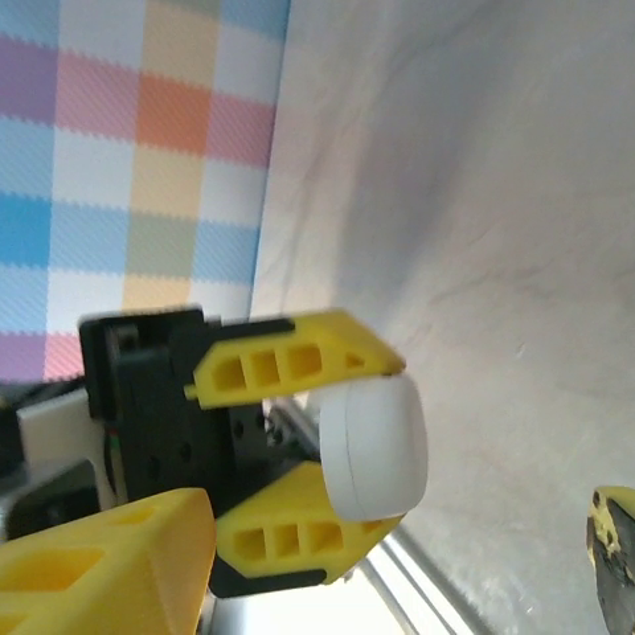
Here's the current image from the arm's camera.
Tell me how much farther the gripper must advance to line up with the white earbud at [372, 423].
Approx. 4.8 cm.
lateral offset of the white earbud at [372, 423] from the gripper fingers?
Left 0.7 cm.
